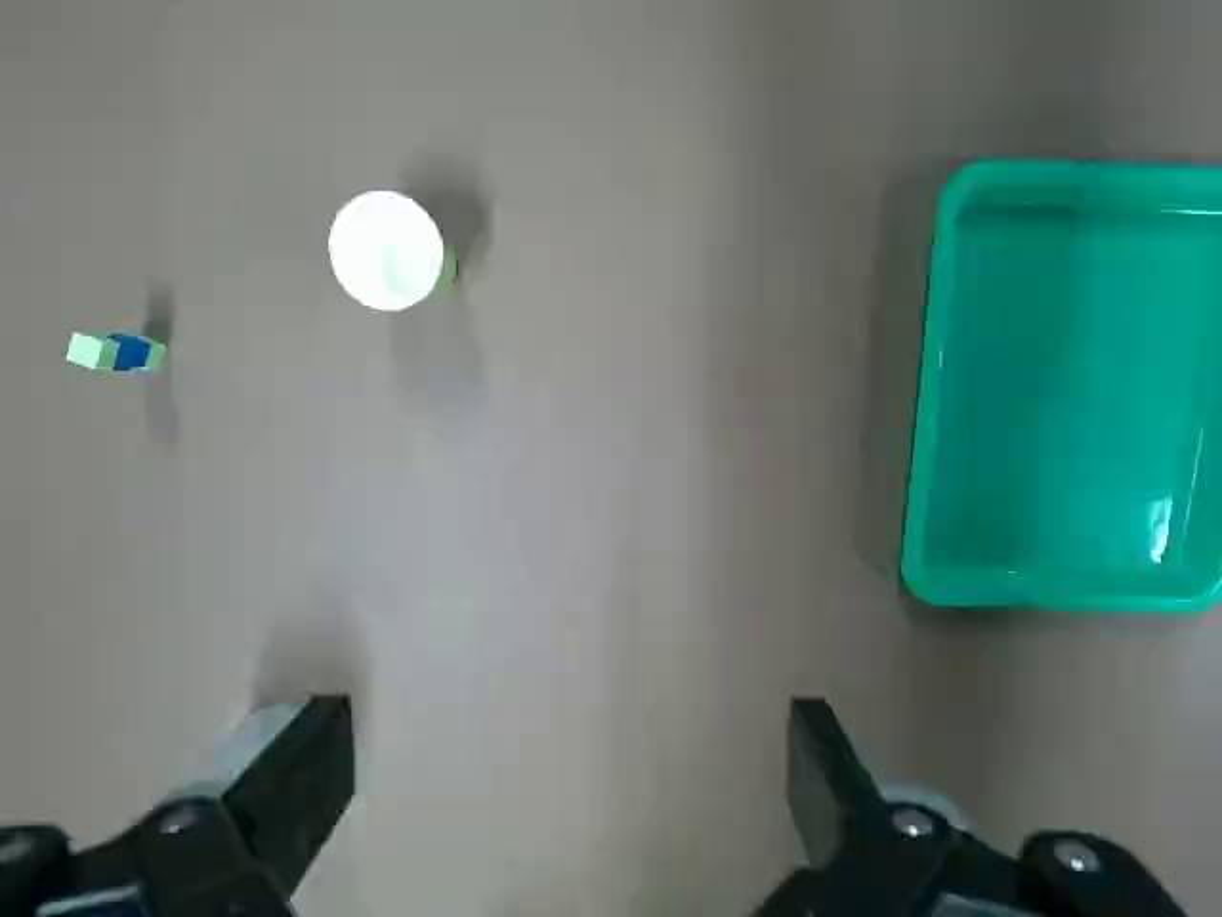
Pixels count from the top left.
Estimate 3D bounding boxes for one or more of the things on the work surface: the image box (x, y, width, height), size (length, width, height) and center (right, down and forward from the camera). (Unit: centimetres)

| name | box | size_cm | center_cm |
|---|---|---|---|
| green and blue block | [65, 332, 101, 41] | [2.5, 2.5, 7.5] | [-36.2, -7.8, 54.8] |

